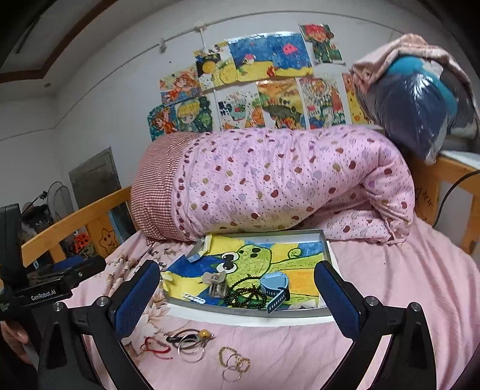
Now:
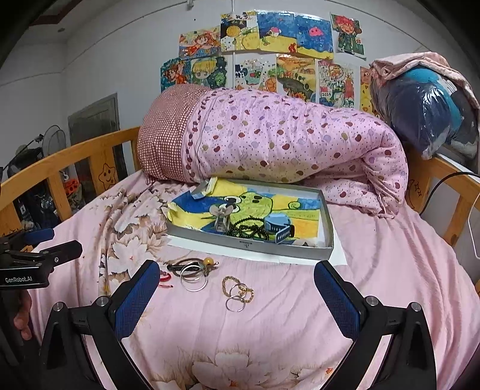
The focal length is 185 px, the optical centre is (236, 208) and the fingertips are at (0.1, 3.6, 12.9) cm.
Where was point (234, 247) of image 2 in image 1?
[231, 314]
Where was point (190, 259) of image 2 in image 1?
[188, 330]
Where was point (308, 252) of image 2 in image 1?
[308, 313]
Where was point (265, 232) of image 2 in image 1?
[262, 294]
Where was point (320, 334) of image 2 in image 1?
out of view
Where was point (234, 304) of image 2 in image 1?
[230, 375]
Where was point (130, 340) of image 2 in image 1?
out of view
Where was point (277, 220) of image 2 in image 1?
[272, 283]
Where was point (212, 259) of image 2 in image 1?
[207, 331]
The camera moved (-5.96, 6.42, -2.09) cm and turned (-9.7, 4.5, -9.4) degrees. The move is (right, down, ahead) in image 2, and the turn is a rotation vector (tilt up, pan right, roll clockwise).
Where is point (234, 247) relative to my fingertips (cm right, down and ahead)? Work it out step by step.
In image 1: (231, 314)
Lens distortion: too large to triangulate
Depth ≈ 35.8 cm
Right of the camera ≈ -0.4 cm
Down from the camera ≈ 7.7 cm
From the fingertips = (right, down, depth) − fingertips = (-0.4, 7.7, 35.8) − (0.1, 3.6, 12.9) = (-0.5, 4.1, 22.9) cm
Between the fingers? no
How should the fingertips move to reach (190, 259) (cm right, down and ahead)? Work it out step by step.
In image 1: (188, 330)
Lens distortion: too large to triangulate
Depth ≈ 32.7 cm
Right of the camera ≈ -8.6 cm
Down from the camera ≈ 9.5 cm
From the fingertips = (right, down, depth) − fingertips = (-8.6, 9.5, 32.7) − (0.1, 3.6, 12.9) = (-8.7, 5.9, 19.8) cm
Between the fingers? no
